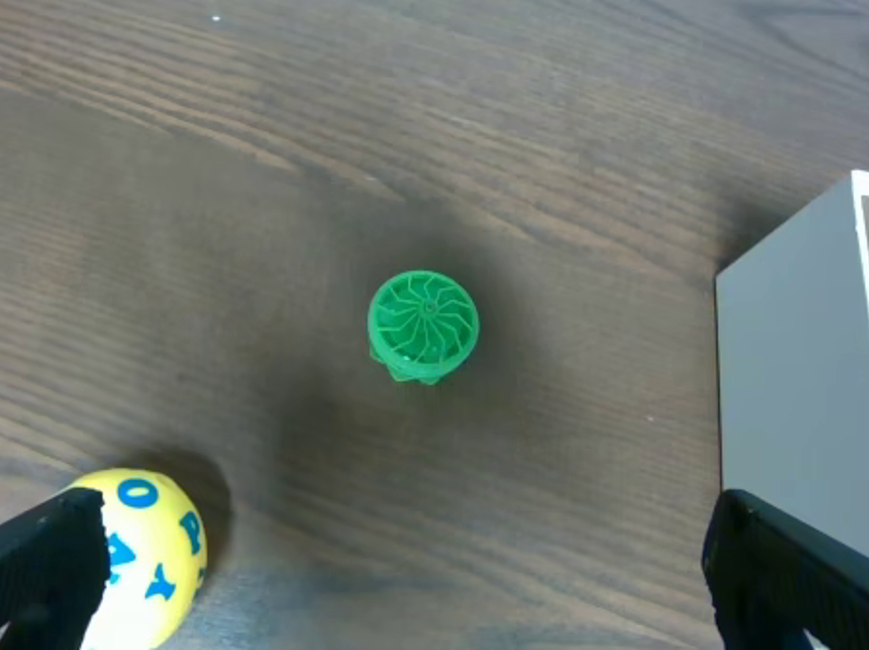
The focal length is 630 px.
> Of the two upright gridlines in a rule-of-thirds overlay, which one, left or right, is more distant from the yellow ball?
right
> Listing the yellow ball and the green round toy by position from left to right, someone accidentally reversed the order. Which ended up last, the yellow ball or the green round toy?
the yellow ball
